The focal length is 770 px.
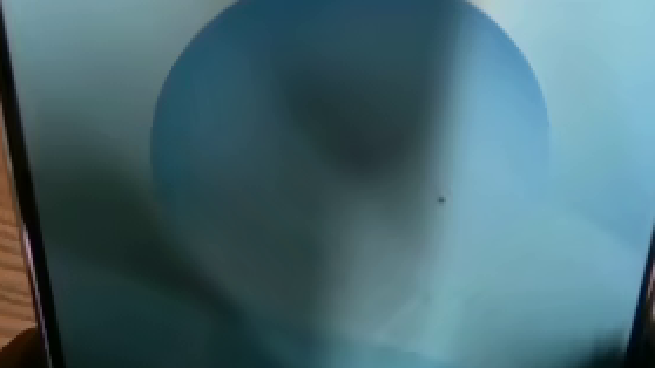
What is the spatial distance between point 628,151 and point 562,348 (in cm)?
2.6

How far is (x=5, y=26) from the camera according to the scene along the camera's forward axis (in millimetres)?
73

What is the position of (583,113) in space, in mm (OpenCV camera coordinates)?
(26, -7, 77)

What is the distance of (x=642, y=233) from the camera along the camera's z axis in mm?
84

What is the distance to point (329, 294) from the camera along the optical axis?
0.087 m

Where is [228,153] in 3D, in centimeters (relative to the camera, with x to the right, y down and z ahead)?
(-1.0, -0.3, 7.9)

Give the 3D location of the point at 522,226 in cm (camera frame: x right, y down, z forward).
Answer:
(2.1, 0.4, 8.3)

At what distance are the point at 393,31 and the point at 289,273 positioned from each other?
3.0cm

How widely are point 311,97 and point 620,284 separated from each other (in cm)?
4.1

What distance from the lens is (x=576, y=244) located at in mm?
84

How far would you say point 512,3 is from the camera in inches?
2.81

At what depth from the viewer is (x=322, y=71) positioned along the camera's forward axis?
2.94 inches

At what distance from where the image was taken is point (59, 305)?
8.8cm

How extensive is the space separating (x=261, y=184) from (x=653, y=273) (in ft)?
0.149

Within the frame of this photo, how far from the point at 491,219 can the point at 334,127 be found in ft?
0.066

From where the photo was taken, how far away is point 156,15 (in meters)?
0.072

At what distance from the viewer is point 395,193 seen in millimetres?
81
